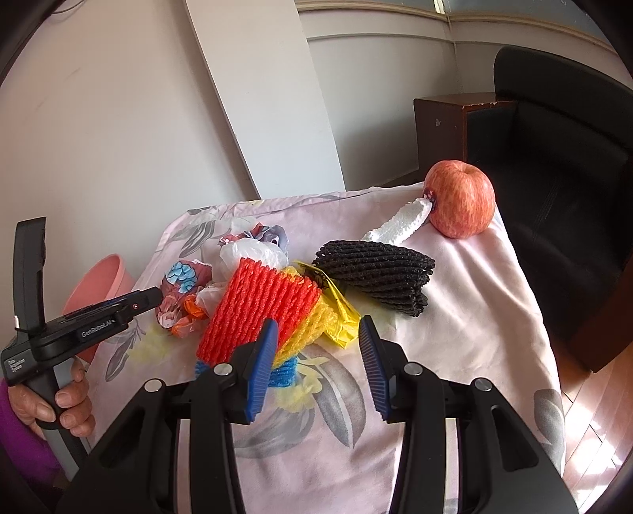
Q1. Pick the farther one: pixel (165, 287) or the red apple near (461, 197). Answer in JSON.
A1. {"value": "pixel (165, 287)"}

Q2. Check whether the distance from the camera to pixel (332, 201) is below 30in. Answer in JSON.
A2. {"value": true}

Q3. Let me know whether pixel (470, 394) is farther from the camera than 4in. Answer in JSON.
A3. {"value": false}

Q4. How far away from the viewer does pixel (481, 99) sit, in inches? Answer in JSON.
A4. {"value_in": 21}

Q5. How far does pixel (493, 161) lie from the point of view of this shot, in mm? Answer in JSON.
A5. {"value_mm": 614}

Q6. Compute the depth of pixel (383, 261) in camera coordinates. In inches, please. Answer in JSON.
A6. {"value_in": 7}

